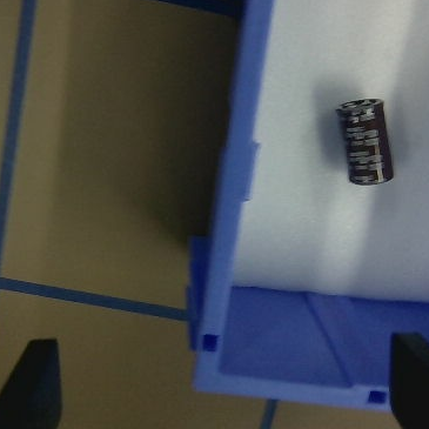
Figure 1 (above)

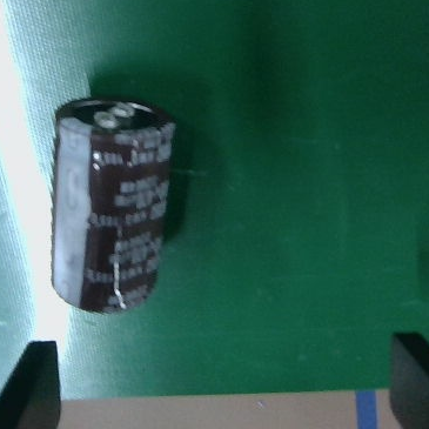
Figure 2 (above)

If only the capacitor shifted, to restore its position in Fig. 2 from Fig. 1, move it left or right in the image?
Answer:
Left
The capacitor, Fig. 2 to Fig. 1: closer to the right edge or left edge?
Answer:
Right edge
